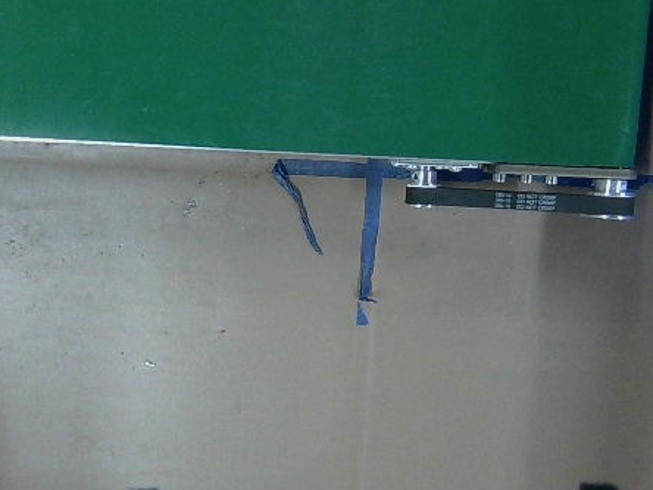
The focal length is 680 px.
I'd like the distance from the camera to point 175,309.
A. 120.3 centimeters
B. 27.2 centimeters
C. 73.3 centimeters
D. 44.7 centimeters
D

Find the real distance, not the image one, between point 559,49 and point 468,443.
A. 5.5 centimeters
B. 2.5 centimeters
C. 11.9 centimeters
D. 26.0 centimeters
D

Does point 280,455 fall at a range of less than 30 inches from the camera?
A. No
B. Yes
B

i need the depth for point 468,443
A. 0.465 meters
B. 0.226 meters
A

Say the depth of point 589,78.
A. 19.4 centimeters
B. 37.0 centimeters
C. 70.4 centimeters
B

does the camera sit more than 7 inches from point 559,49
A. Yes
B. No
A

